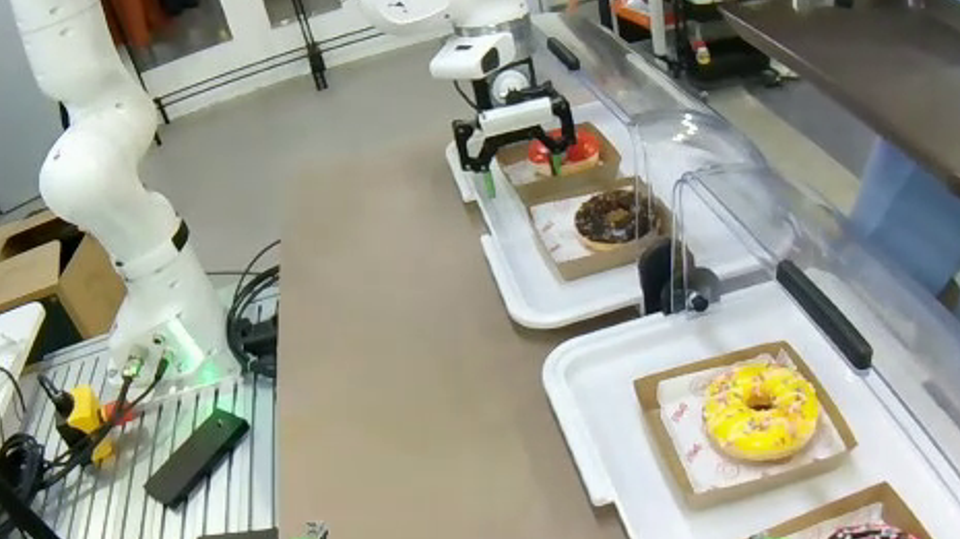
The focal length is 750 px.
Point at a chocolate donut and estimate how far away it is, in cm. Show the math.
Location: (612, 217)
Opposite edges: (576, 227), (648, 209)
Apparent span = √((648 - 576)² + (227 - 209)²) = 74 px
Physical span ≈ 8.1 cm
Depth = focal length × physical span / apparent span = 750 × 8.1 / 74 = 82.1 cm
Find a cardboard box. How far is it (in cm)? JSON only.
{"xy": [764, 476], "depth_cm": 52.7}
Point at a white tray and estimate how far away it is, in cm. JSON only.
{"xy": [589, 374], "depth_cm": 65.6}
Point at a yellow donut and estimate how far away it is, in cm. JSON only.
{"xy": [764, 409], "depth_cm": 56.8}
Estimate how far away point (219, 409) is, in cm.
93.5
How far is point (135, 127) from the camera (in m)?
0.856
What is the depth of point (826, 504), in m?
0.485
